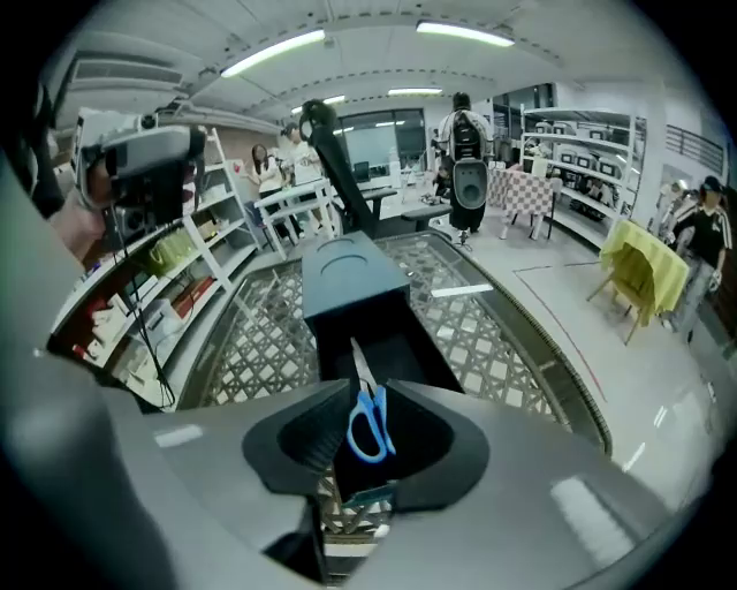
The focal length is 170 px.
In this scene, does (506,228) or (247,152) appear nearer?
(506,228)

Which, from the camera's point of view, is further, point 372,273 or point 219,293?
point 219,293

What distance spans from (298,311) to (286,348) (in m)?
0.086

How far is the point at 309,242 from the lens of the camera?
248.9cm

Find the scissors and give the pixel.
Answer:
[369, 424]

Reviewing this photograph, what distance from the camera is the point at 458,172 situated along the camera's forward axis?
127.2 centimetres

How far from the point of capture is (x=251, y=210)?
223.2 cm

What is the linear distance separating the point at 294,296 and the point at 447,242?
416 millimetres

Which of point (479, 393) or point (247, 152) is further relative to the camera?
point (247, 152)

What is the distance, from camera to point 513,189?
1.307m

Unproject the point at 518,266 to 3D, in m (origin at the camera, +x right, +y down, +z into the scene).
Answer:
(1.413, -0.270, 1.316)

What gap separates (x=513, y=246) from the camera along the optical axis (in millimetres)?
1584

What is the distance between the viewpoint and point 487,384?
18.3cm

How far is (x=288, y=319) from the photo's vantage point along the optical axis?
0.325m

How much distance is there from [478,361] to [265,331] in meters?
0.369

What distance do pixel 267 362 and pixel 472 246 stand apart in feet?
6.714

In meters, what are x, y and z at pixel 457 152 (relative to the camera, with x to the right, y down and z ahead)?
(0.793, -1.262, 1.176)

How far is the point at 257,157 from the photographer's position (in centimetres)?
185.9
